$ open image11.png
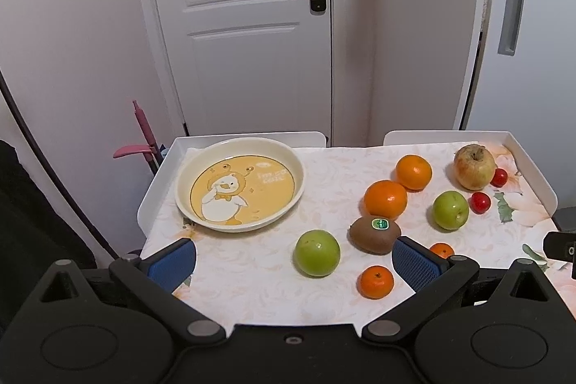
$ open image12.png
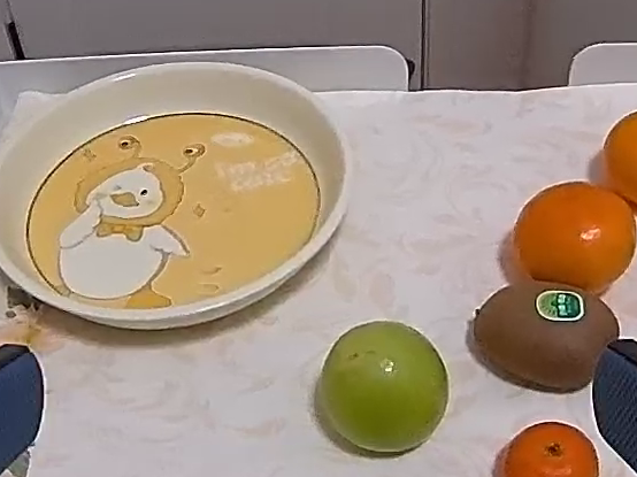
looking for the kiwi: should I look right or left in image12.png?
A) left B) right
B)

